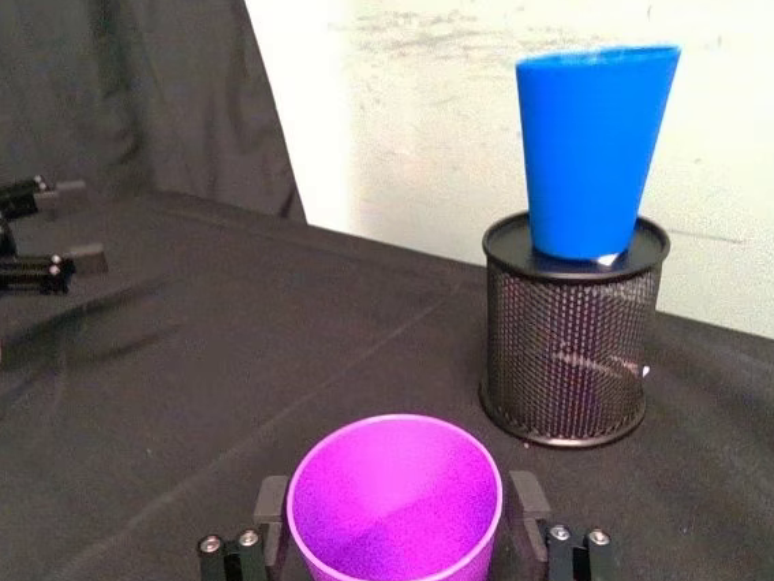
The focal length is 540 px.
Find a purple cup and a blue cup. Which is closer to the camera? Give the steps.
Purple cup: pixel (395, 501), depth ≈ 17.3 cm
Blue cup: pixel (593, 105), depth ≈ 20.3 cm
Depths: 17.3 < 20.3
Closer: purple cup
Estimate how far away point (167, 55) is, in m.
0.793
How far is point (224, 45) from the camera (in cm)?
80.8
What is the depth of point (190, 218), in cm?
68.8
